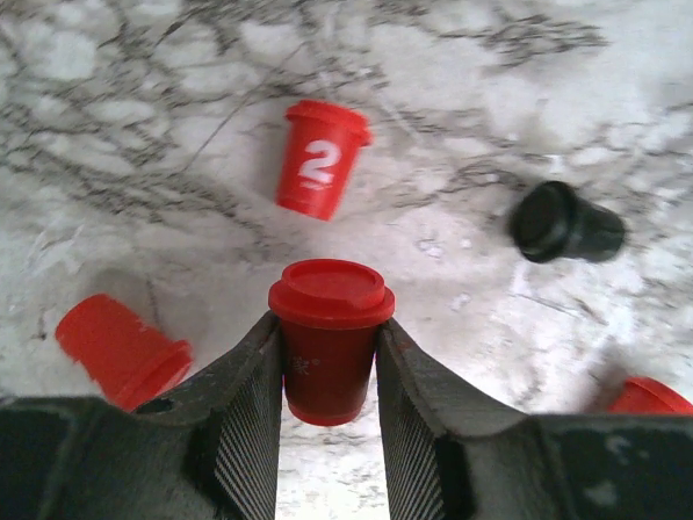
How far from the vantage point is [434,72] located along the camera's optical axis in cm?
21.6

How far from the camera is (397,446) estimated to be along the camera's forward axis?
3.96 inches

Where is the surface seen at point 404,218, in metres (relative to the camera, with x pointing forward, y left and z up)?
(0.207, -0.026, 0.019)

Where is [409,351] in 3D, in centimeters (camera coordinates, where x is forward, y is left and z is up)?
(10.7, -1.5, -2.2)

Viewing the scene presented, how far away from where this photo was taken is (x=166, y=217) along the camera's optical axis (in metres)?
0.187

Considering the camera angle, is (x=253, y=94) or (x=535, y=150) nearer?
(x=253, y=94)

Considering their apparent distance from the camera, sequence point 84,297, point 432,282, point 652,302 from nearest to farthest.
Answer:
point 84,297 < point 432,282 < point 652,302

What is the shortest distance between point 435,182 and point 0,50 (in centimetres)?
19.0

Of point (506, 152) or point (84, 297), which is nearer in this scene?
point (84, 297)

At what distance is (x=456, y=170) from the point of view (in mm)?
214

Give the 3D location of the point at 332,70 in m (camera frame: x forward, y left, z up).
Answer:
(0.206, 0.006, 0.086)

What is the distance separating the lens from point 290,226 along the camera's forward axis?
19.7 cm

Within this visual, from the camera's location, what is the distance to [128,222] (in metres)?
0.184

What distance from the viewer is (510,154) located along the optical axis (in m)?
0.220

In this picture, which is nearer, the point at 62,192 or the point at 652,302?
the point at 62,192

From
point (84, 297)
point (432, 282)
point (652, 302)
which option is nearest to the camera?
point (84, 297)

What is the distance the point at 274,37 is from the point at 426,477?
0.633 ft

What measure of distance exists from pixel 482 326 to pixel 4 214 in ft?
0.680

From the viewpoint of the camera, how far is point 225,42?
7.79 inches

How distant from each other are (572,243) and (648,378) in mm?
79

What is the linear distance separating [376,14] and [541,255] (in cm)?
13.3

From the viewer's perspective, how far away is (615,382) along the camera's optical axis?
22.2 centimetres

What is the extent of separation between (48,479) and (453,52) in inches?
9.07
